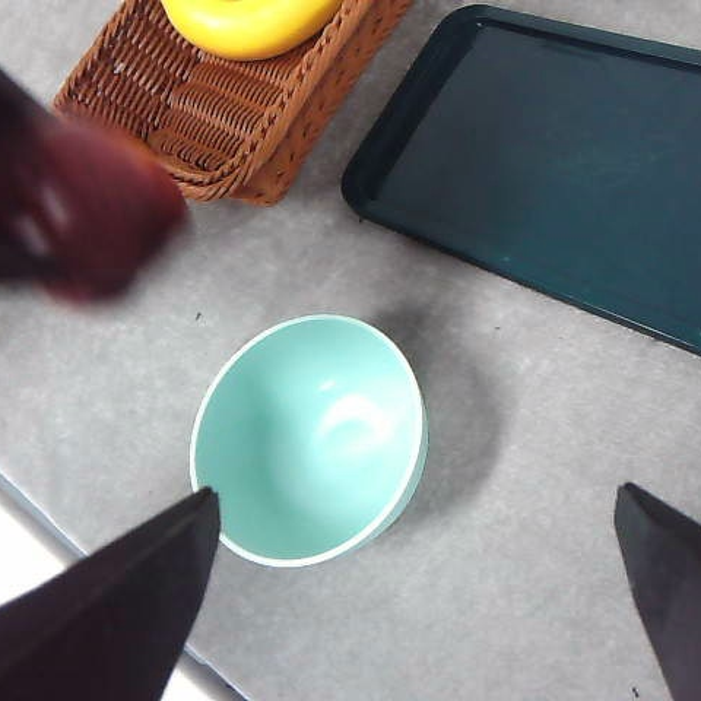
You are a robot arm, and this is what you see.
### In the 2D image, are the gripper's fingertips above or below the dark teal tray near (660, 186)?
The gripper's fingertips appear below the dark teal tray near (660, 186) in the 2D image.

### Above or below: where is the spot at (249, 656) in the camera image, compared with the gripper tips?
In the camera image, the spot at (249, 656) is below the gripper tips.

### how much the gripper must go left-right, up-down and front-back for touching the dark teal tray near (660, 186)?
The move is 12.8 centimeters right, 2.6 centimeters up and 25.3 centimeters forward.

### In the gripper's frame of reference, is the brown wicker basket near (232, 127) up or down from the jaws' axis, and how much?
For the arm to point straight at the brown wicker basket near (232, 127), its up/down shift in the gripper frame is 4.9 centimeters up.

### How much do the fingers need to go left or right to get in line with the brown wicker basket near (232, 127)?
Around 13.0 centimeters left.

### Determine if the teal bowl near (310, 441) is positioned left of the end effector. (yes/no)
yes

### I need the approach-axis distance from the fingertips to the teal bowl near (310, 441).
Around 21.7 centimeters to go.

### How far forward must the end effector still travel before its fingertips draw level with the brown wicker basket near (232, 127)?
38.8 centimeters from the fingertips.

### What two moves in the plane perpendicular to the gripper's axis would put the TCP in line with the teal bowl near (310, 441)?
To center the teal bowl near (310, 441) on the tool axis, the gripper moves 6.0 centimeters left and 10.8 centimeters down.

